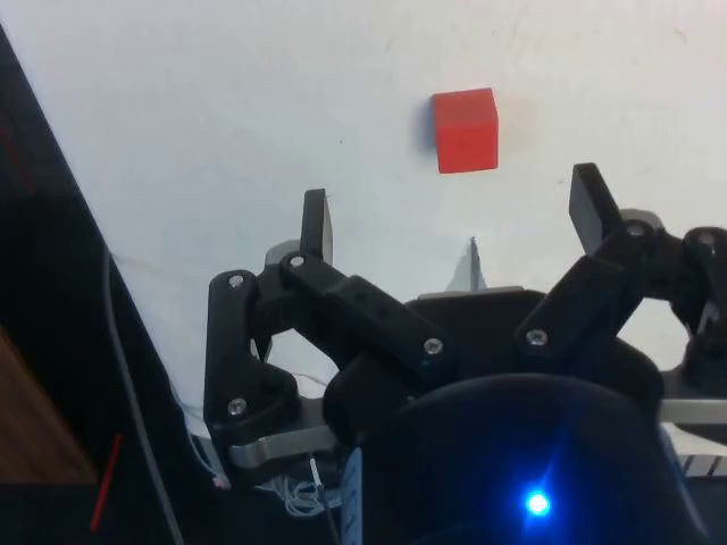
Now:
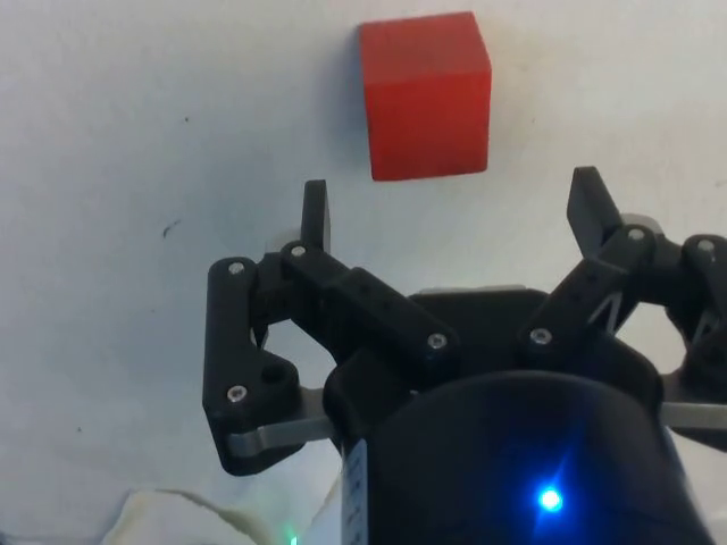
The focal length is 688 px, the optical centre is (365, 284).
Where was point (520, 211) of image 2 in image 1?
[521, 191]
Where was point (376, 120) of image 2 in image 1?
[441, 144]
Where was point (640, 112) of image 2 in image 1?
[584, 137]
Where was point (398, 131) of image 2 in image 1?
[452, 149]
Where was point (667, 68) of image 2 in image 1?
[597, 114]
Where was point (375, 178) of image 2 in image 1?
[441, 172]
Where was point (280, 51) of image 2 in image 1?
[391, 107]
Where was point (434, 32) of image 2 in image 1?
[471, 100]
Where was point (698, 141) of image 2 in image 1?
[619, 152]
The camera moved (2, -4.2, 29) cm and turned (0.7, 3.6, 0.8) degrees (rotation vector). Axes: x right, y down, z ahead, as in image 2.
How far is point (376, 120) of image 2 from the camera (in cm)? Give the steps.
Same point in image 1: (441, 144)
Lens distortion: small
Corrected for the turn = (441, 144) rotated by (-0.7, -3.6, -0.8) degrees = (395, 153)
Parallax in y = 153 − 120 = 33 px
Pixels from centre = 153 − 284 = -131 px
Depth = (focal length × move down − pixels from centre × move ahead) / parallax = (688 × (-4.2) − (-131) × 29) / 33 = (-2889.6 − (-3799)) / 33 = 909.4 / 33 = 27.6 cm
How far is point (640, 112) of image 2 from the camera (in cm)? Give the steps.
Same point in image 1: (584, 137)
Lens distortion: small
Corrected for the turn = (584, 137) rotated by (-0.7, -3.6, -0.8) degrees = (535, 146)
Parallax in x = 535 − 640 = -105 px
Pixels from centre = 535 − 365 = 170 px
Depth = (focal length × move right − pixels from centre × move ahead) / parallax = (688 × 2 − 170 × 29) / (-105) = (1376 − 4930) / (-105) = -3554 / (-105) = 33.8 cm
